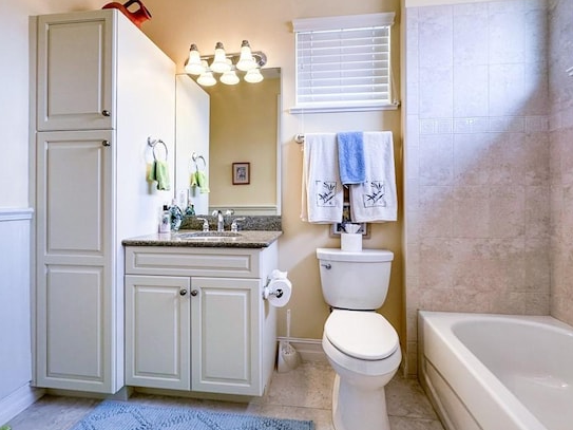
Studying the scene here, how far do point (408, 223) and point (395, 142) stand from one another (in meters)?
0.54

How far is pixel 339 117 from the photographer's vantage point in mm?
2035

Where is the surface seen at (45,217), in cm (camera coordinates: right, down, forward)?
(-123, 1, 157)

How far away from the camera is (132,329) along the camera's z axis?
1.63 metres

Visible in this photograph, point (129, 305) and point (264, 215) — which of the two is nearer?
point (129, 305)

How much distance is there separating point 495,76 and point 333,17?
3.41 ft

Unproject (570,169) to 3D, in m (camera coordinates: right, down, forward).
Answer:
(1.43, -0.23, 1.60)

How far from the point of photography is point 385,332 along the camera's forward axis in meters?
1.49

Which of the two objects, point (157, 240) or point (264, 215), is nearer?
point (157, 240)

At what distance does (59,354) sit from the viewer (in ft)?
5.27

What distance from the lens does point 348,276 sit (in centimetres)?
187

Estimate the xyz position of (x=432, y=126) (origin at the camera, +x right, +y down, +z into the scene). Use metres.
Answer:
(0.85, -0.52, 1.83)

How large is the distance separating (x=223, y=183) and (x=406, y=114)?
125 centimetres

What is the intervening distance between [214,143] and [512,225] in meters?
1.89

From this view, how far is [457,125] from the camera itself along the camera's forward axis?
5.95 ft

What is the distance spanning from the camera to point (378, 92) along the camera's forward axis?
2.03 metres

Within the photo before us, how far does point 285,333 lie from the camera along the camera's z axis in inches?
84.8

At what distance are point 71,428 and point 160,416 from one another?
39cm

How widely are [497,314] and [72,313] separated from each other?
2.30 m

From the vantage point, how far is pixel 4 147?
144 cm
